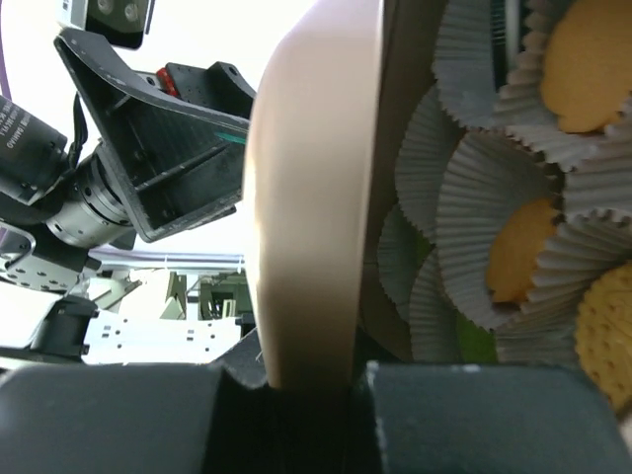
Prompt: Can you tell me the distance from the gripper's fingers to the round orange cookie at (602, 343)?
Response: approx. 9.2cm

Prompt: Where does the yellow-orange cookie at (516, 246) sit, left or right, with respect to the gripper?
Response: right

